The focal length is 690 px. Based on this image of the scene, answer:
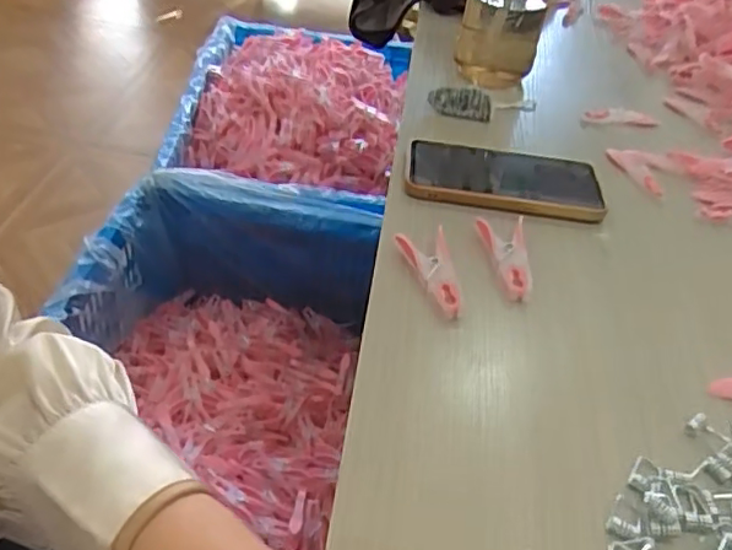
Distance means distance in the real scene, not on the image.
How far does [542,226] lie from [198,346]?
0.659m

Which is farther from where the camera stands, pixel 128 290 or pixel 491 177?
pixel 128 290

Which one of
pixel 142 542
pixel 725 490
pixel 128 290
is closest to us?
pixel 142 542

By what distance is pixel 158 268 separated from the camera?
1.106 m

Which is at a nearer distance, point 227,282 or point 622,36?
point 622,36

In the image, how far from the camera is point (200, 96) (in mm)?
1290

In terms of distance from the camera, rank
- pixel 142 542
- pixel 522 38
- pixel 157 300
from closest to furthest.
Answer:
pixel 142 542
pixel 522 38
pixel 157 300

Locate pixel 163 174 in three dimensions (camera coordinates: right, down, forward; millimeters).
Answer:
(-315, -155, 1066)

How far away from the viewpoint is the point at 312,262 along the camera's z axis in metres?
1.128

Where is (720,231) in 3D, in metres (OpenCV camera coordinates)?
(0.281, -0.035, 0.558)

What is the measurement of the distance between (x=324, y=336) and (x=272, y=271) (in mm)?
139

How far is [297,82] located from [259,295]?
0.433m

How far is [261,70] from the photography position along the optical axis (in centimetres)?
134.4

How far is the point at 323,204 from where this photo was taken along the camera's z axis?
105.4 centimetres

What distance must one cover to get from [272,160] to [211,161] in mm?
138

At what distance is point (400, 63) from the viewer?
1.518 meters

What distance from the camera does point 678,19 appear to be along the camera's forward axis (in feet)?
2.806

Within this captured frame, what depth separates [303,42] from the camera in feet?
4.601

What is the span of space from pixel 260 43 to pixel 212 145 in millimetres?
327

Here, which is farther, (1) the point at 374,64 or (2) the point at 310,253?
(1) the point at 374,64

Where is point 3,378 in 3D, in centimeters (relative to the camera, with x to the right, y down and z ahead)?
(-17.7, 5.0, 33.1)

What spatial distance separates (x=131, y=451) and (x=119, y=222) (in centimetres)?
75.2

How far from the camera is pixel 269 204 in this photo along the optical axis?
1.064 metres
